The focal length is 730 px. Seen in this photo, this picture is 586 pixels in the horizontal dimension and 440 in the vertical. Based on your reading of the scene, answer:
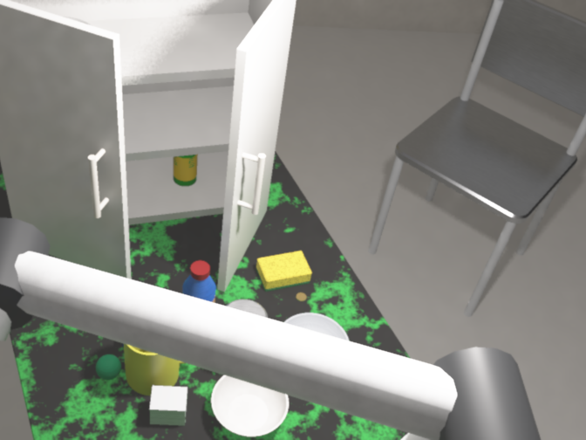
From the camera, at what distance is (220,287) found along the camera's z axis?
50.90 inches

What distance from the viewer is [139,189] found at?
143.3 cm

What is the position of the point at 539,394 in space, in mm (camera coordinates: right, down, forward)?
(733, 518, 2196)

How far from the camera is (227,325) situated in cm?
74.0

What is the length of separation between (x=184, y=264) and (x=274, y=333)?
2.063ft

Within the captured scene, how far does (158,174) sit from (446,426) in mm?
942

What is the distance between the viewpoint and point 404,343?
2263 millimetres

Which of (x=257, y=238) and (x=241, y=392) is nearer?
(x=241, y=392)

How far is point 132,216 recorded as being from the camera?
4.521 ft

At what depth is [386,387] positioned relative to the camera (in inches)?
27.26

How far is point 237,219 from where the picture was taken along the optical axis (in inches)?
47.84

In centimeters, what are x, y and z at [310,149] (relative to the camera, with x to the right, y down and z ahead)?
(6.7, -27.8, 287.6)

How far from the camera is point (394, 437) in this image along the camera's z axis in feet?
3.741

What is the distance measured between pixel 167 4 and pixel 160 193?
0.366 metres

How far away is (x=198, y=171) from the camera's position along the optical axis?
1.493m

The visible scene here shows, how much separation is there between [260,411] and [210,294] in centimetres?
19.9

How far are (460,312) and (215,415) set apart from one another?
1.458 m

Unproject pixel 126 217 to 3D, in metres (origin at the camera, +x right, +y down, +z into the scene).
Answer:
(-0.272, -0.004, 1.175)

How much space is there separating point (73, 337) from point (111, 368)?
0.114 m
